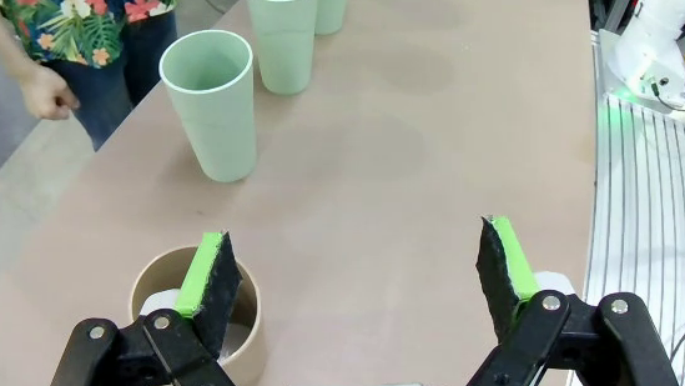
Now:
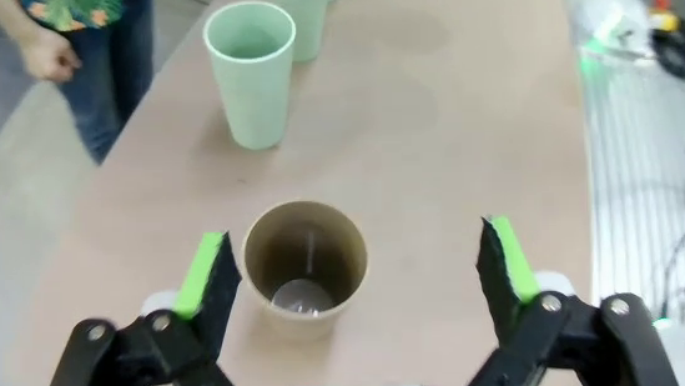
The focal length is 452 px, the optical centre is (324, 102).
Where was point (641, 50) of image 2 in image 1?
[677, 101]
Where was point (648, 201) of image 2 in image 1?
[664, 272]
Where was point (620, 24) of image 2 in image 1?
[653, 70]
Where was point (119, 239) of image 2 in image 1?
[73, 255]
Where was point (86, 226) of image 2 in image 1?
[47, 238]
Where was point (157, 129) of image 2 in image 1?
[130, 151]
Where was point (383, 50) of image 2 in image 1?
[377, 88]
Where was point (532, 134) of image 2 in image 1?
[529, 192]
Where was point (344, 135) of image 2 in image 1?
[316, 177]
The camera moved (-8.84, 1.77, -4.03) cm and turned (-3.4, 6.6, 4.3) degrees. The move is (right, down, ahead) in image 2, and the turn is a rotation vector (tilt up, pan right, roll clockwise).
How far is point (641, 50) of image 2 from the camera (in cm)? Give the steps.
Match in image 1: (677, 101)
Lens distortion: too large to triangulate
Estimated depth: about 90.5 cm
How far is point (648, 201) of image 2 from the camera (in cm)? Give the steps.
Match in image 1: (664, 272)
Lens distortion: too large to triangulate
Estimated depth: about 66.9 cm
